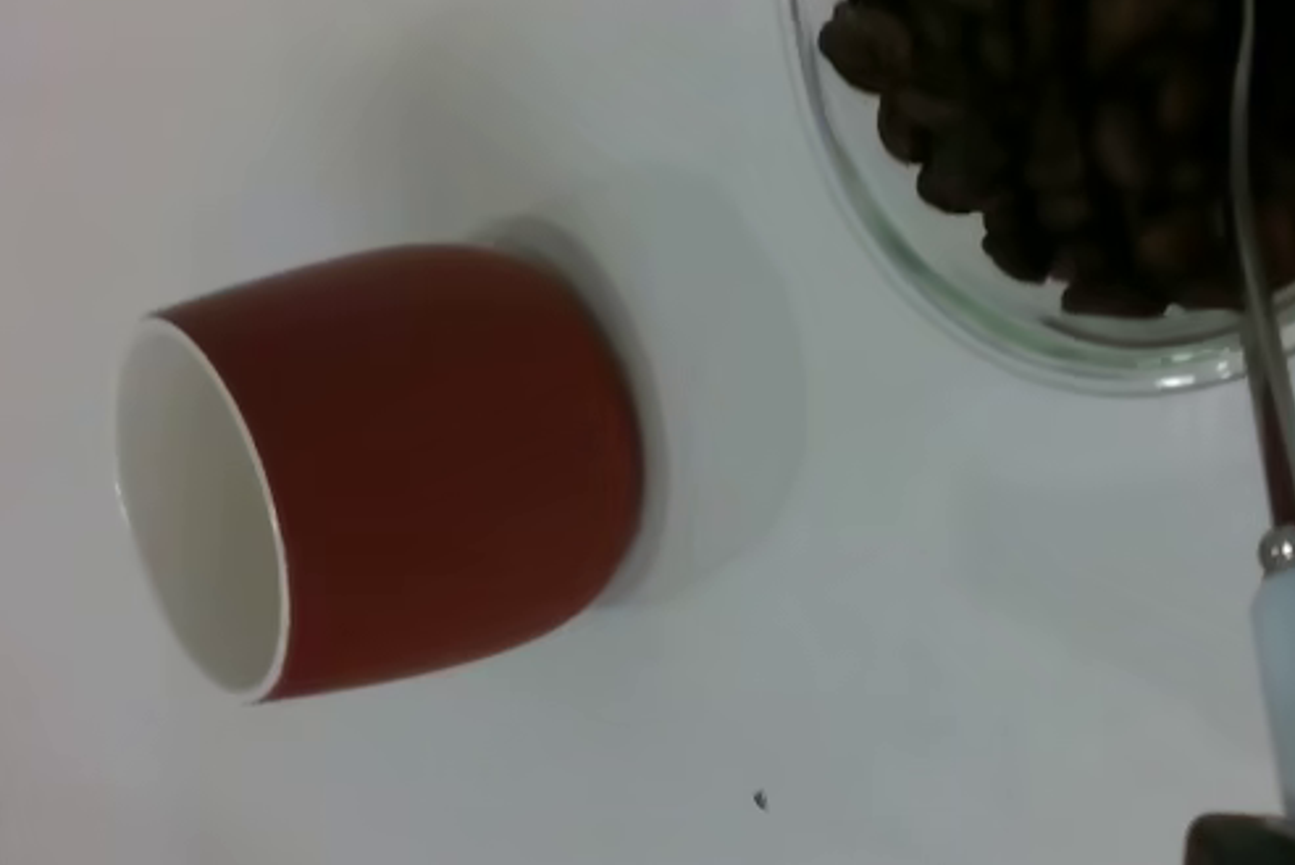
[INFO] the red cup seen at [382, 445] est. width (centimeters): 11
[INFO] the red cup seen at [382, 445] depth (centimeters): 30
